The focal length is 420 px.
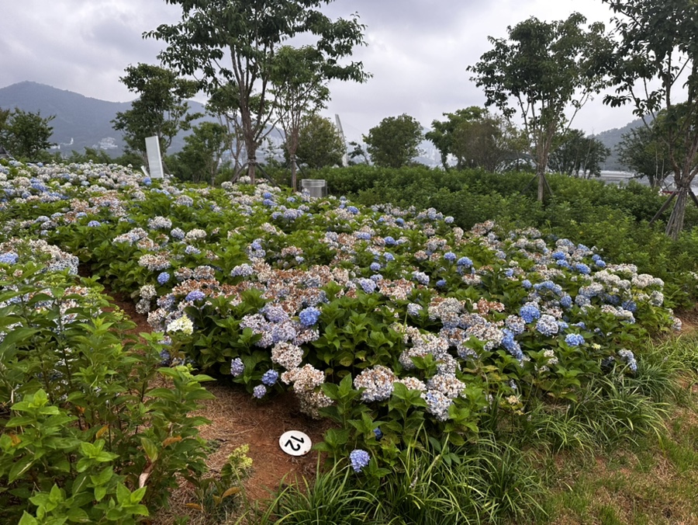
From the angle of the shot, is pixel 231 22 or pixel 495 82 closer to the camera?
pixel 231 22

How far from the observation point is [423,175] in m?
11.8

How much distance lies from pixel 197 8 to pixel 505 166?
2892cm

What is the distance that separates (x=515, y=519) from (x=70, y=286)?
2402 mm

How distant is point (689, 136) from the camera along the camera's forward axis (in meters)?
6.37

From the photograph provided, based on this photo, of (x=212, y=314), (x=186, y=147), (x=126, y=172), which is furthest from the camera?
(x=186, y=147)

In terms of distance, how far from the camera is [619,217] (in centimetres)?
684

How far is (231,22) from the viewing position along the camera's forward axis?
25.9ft

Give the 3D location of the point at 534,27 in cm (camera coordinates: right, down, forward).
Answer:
(376, -475, 845)

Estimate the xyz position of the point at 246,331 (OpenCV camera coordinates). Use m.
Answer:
(-0.56, 0.37, 2.26)

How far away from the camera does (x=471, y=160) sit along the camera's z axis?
30703 mm

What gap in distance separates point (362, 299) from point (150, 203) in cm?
296

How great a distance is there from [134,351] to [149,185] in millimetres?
4673

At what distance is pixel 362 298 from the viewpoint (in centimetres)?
265

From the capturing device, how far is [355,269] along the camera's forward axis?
11.2 ft

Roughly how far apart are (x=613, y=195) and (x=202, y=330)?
880cm

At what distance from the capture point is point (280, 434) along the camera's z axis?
2.17 m

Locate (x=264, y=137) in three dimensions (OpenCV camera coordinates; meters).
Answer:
(-1.91, -2.80, 9.41)

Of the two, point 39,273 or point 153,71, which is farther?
point 153,71

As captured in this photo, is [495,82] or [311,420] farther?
[495,82]

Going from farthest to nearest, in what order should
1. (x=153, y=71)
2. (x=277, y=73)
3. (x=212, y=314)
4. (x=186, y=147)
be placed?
(x=186, y=147) > (x=153, y=71) > (x=277, y=73) > (x=212, y=314)

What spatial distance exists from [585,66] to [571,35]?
2.31ft

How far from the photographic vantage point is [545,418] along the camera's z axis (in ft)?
7.75
